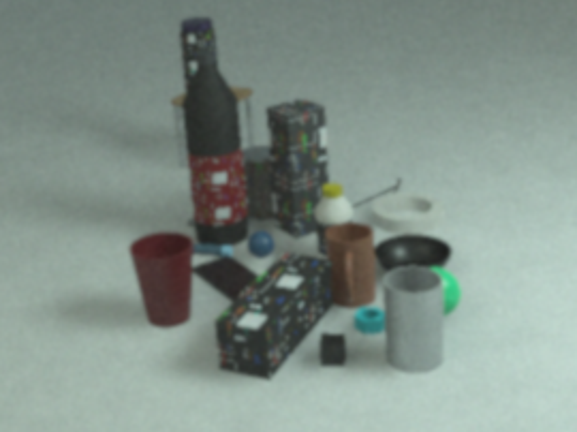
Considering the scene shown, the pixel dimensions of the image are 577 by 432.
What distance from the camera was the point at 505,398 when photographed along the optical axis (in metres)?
1.25

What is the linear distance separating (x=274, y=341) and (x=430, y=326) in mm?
191

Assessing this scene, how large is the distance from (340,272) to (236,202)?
27.4cm

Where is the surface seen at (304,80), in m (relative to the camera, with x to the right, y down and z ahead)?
(0.038, -0.325, 2.498)

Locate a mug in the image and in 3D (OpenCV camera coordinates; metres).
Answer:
[413, 319], at (0.149, 0.124, 1.282)

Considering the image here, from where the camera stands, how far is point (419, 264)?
5.160ft

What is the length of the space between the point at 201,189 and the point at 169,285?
10.42 inches

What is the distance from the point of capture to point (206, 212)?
1.65 meters

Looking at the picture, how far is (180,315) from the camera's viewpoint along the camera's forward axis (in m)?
1.44

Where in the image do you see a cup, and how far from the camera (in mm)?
[165,276], 1404 mm

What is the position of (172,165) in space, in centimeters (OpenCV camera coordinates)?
(-22.8, -9.8, 202.7)

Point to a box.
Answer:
(274,315)

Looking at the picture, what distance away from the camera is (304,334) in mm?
1397

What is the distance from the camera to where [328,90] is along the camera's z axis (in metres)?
2.41

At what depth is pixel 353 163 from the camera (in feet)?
6.48

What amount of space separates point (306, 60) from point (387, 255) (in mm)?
1170

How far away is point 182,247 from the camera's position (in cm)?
146.4
